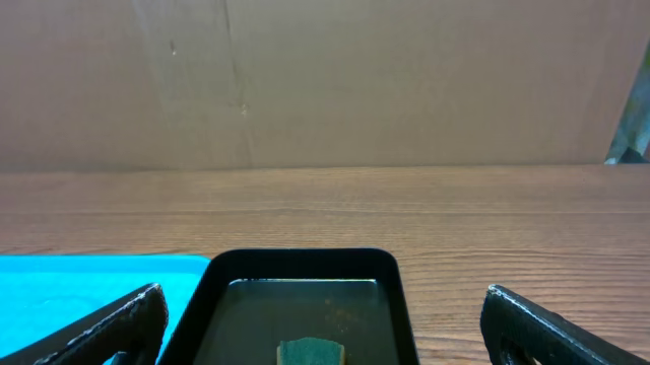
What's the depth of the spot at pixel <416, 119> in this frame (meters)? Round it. I'd say 0.59 meters.
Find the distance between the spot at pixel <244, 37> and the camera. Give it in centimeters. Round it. About 54 centimeters from the camera.
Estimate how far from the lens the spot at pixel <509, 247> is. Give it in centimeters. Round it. Estimated at 40 centimeters.
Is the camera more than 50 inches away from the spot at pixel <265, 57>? no
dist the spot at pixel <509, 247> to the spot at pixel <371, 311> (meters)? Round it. That's roughly 0.20 meters.
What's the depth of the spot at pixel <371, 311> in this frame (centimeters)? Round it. 31 centimeters from the camera.
